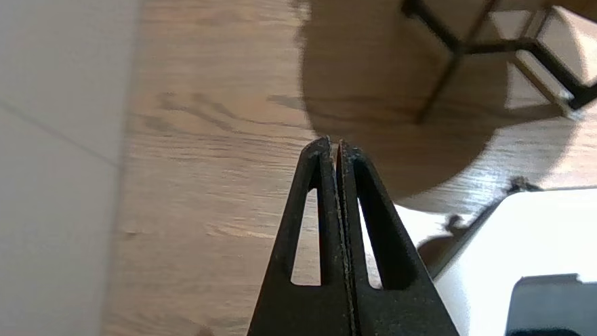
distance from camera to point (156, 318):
76cm.
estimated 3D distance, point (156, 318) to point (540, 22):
88cm.
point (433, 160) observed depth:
80cm.
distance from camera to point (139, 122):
85cm.
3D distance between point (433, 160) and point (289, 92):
30cm.
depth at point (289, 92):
86cm.
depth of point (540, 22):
81cm.
